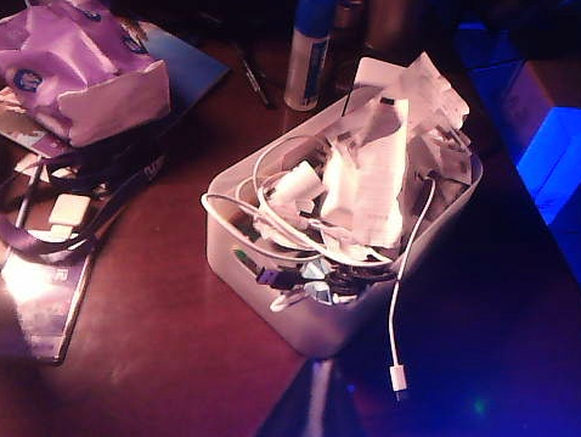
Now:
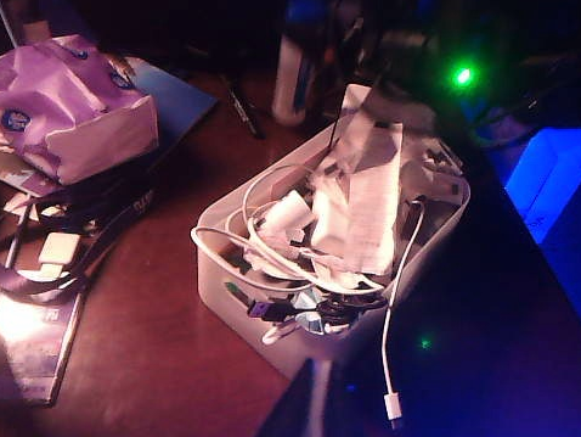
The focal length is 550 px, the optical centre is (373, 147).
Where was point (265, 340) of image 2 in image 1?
[273, 307]
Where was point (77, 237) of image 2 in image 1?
[87, 200]
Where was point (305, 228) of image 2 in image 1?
[315, 199]
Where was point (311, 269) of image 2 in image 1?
[320, 240]
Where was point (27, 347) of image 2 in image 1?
[36, 306]
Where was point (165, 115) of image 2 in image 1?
[177, 81]
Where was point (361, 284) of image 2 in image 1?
[370, 257]
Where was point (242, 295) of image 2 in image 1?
[251, 262]
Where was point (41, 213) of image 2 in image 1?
[52, 174]
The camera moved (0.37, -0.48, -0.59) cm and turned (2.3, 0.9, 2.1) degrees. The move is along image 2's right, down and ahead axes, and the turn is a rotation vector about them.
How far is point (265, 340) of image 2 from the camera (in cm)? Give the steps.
Match in image 1: (273, 307)
Lens distortion: small
Corrected for the turn = (273, 307) rotated by (-2.3, -0.9, -2.1) degrees = (269, 336)
Parallax in x = 269 - 265 = 4 px, too small to triangulate
Estimated depth ≈ 38.1 cm
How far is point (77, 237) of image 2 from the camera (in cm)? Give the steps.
Match in image 1: (87, 200)
Lens distortion: small
Corrected for the turn = (87, 200) rotated by (-2.3, -0.9, -2.1) degrees = (77, 234)
Parallax in y = 234 - 237 = -3 px, too small to triangulate
Estimated depth ≈ 47.9 cm
